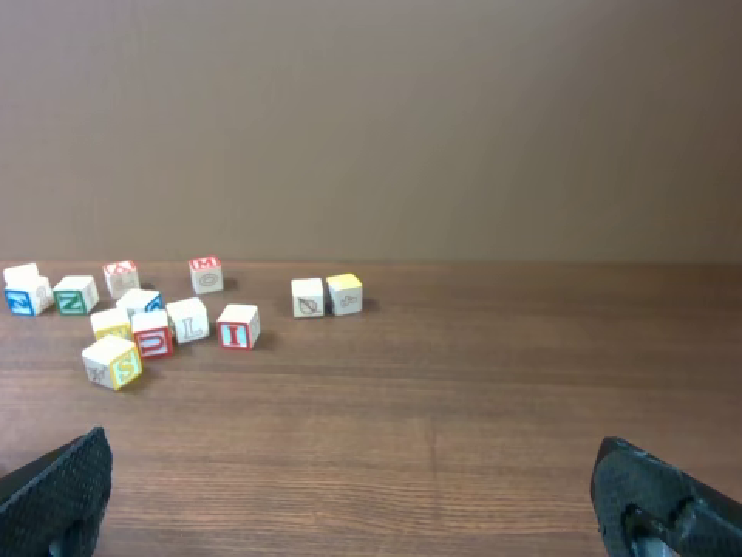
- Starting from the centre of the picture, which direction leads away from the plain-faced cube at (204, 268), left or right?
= right
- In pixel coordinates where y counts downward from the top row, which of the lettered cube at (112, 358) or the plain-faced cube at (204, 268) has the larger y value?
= the lettered cube
